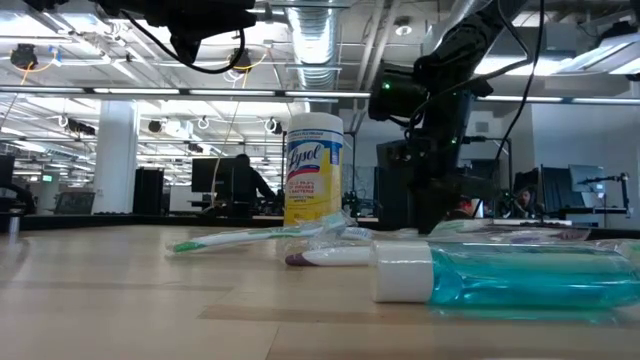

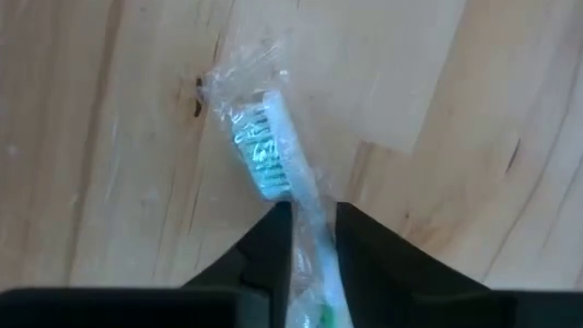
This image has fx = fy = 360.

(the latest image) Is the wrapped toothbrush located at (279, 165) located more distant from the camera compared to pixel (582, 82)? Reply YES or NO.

NO

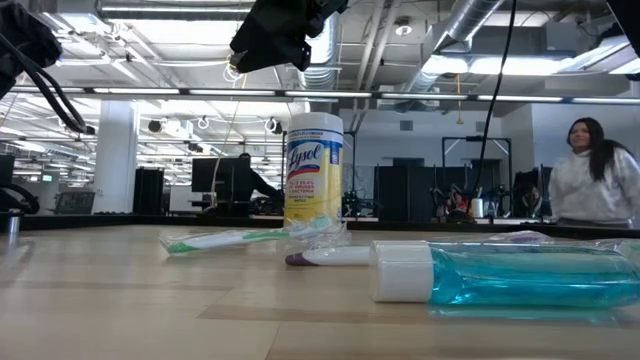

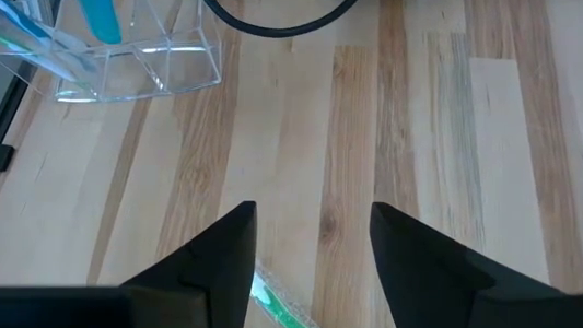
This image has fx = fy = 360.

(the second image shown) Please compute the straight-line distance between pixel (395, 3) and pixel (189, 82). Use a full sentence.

The actual distance between pixel (395, 3) and pixel (189, 82) is close to 6.4 centimeters.

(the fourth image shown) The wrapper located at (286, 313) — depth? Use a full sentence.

Measured from the camera, the wrapper located at (286, 313) is 26.6 centimeters away.

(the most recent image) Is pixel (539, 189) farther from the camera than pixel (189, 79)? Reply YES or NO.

NO

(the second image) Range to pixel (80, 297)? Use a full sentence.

Pixel (80, 297) is at a depth of 3.5 centimeters.

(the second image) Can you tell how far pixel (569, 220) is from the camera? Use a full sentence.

The distance between the lens and pixel (569, 220) is 15.4 centimeters.

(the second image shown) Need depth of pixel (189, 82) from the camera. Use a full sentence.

In camera coordinates, pixel (189, 82) has a depth of 9.3 centimeters.

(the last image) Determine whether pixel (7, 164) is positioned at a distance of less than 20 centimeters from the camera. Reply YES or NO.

NO

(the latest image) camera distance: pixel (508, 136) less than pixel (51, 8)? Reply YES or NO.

YES

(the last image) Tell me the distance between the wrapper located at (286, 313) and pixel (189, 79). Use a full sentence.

Measured point to point, the wrapper located at (286, 313) and pixel (189, 79) are 23.8 centimeters apart.

